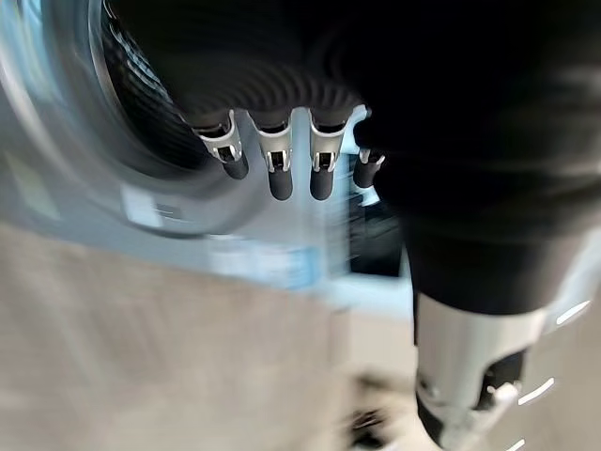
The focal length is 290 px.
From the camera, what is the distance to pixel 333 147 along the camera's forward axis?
6.78 inches

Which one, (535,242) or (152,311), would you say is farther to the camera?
(152,311)

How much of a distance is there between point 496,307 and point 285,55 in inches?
2.74

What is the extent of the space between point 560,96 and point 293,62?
0.046m

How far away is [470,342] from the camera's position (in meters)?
0.073

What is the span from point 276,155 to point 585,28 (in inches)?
6.24

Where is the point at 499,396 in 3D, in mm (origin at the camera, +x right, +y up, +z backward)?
(52, -42, -80)

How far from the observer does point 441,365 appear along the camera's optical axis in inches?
3.20

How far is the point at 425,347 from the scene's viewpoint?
83mm

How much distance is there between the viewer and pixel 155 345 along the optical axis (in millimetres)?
910

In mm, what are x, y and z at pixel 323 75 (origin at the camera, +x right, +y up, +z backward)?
(3, 34, -60)

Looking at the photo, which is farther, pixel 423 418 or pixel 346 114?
pixel 346 114

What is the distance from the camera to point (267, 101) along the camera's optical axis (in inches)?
2.94

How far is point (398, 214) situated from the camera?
0.226ft

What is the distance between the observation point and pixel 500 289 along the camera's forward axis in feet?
0.205

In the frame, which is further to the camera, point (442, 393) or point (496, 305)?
point (442, 393)

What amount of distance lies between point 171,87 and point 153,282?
887mm

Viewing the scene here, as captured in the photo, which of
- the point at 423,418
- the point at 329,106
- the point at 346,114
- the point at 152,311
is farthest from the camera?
the point at 152,311

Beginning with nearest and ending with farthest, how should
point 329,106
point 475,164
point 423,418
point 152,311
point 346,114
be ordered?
point 475,164 < point 329,106 < point 423,418 < point 346,114 < point 152,311

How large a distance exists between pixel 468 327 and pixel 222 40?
8.4 cm

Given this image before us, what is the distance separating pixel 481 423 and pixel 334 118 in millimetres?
127

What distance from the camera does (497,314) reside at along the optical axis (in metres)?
0.066

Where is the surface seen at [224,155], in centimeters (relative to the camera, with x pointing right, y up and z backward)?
(-4.8, 5.1, -17.2)
